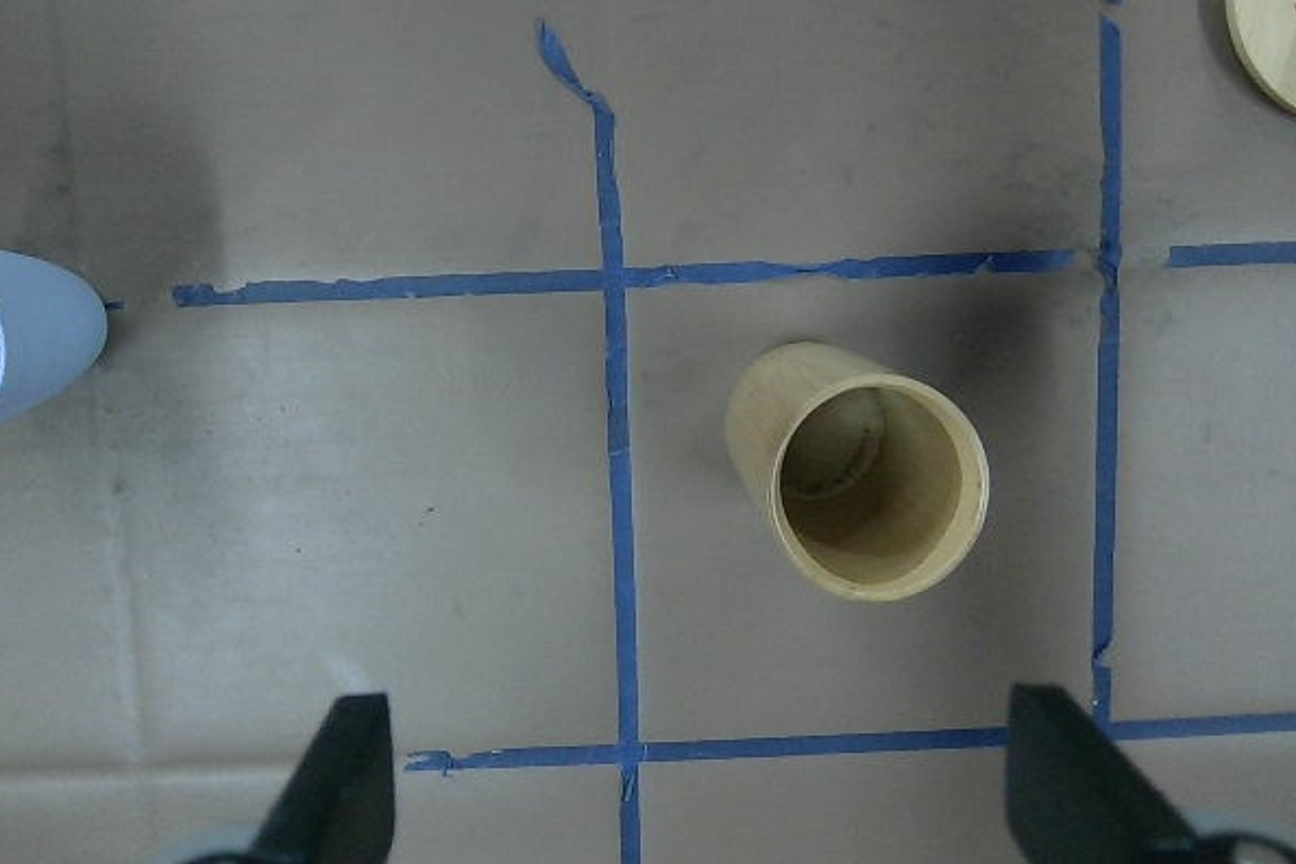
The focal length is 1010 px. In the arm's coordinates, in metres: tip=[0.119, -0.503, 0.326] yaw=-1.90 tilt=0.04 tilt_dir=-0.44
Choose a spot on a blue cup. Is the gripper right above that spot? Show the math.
Blue cup: at (40, 303)
Spot straight below the gripper: (643, 432)
Error right in the image ~ -0.251 m
Error up in the image ~ 0.065 m
Image right, in the arm's axes = (cos(yaw), sin(yaw)) = (cos(-1.90), sin(-1.90)) = (-0.323, -0.946)
Image up, in the arm's axes = (-sin(yaw), cos(yaw)) = (0.946, -0.323)
Move = error right * image right + error up * image up = -0.251 * (-0.323, -0.946) + 0.065 * (0.946, -0.323) = (0.143, 0.216) m
New position = tip + move = (0.119, -0.503) + (0.143, 0.216) = (0.262, -0.287) m
Length of the move = sqrt(0.143**2 + 0.216**2) = 0.259 m
Lined up (within 0.02 m)? 0.259 >= 0.02, so no
